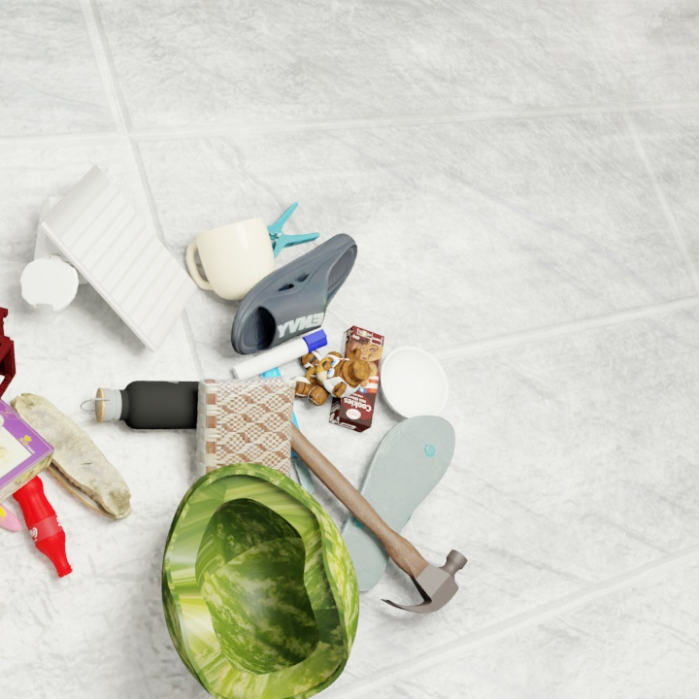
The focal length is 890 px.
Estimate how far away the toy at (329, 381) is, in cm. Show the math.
Opposite edges: (295, 378), (369, 378)
Real span across the line of sight ≈ 10.0 cm
Apparent span = 369 − 295 = 74 px
Distance = focal length × real span / apparent span = 890 × 10.0 / 74 = 120.3 cm
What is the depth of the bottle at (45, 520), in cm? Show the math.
Opposite edges: (25, 484), (66, 575)
Real span across the line of sight ≈ 11.5 cm
Apparent span = √((66 − 25)² + (575 − 484)²) = 100 px
Distance = focal length × real span / apparent span = 890 × 11.5 / 100 = 102.3 cm
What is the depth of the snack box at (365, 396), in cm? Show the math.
Opposite edges: (368, 330), (349, 428)
Real span across the line of sight ≈ 14.1 cm
Apparent span = √((368 − 349)² + (428 − 330)²) = 100 px
Distance = focal length × real span / apparent span = 890 × 14.1 / 100 = 125.5 cm
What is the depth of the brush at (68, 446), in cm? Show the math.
Opposite edges: (21, 393), (123, 518)
Real span across the line of sight ≈ 19.1 cm
Apparent span = √((123 − 21)² + (518 − 393)²) = 161 px
Distance = focal length × real span / apparent span = 890 × 19.1 / 161 = 105.6 cm
